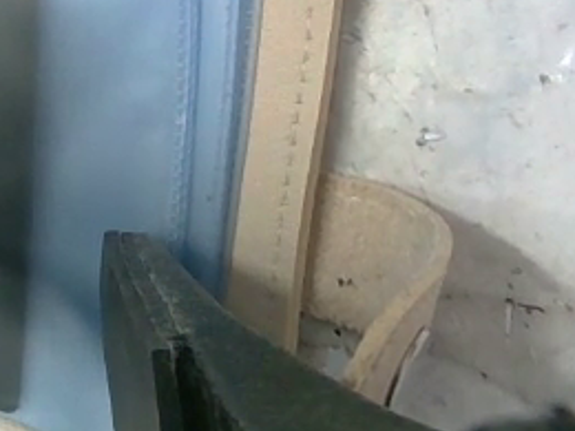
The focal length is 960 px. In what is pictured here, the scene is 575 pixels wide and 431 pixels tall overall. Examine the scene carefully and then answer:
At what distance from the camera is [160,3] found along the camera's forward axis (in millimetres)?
136

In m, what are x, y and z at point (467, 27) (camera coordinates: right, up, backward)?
(0.022, 0.024, -0.131)

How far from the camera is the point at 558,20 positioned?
0.127 m

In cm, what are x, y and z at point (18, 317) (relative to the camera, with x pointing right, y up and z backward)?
(-4.6, -1.8, -16.3)

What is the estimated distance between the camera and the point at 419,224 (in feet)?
0.453

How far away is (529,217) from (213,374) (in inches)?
2.29

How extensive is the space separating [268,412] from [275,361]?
0.048ft

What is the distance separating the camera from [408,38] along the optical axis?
0.134 meters

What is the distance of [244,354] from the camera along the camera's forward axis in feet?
0.319

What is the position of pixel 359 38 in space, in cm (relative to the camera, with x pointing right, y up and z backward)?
(0.9, 2.4, -13.7)

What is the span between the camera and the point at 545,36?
0.419 feet

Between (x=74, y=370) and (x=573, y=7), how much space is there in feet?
0.310

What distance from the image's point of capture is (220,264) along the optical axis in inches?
5.79

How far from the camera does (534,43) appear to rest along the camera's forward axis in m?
0.128

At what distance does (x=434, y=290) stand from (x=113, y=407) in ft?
0.174

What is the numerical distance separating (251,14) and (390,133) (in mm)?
25

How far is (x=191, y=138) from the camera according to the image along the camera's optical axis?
142 millimetres

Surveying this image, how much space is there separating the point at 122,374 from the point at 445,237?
47 mm
